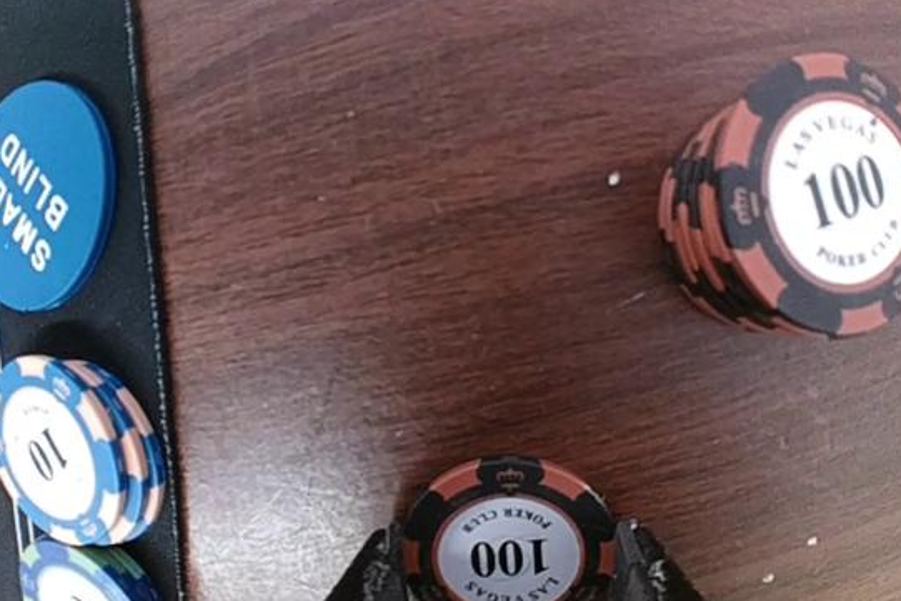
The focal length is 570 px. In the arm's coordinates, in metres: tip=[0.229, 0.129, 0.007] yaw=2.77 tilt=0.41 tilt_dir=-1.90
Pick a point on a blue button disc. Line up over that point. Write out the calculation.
Blue button disc: at (39, 187)
Going straight down, the gripper lands at: (513, 556)
Error right in the image ≈ -0.094 m
Error up in the image ≈ 0.071 m
Image right, in the arm's axes = (cos(yaw), sin(yaw)) = (cos(2.77), sin(2.77)) = (-0.932, 0.363)
Image up, in the arm's axes = (-sin(yaw), cos(yaw)) = (-0.363, -0.932)
Move = error right × image right + error up × image up = -0.094 × (-0.932, 0.363) + 0.071 × (-0.363, -0.932) = (0.062, -0.100) m
Goal = tip + move = (0.229, 0.129) + (0.062, -0.100) = (0.291, 0.029) m
Distance to move = √(0.062² + (-0.100)²) = 0.118 m
Lined up already (within 0.02 m)? 0.118 ≥ 0.02, so no
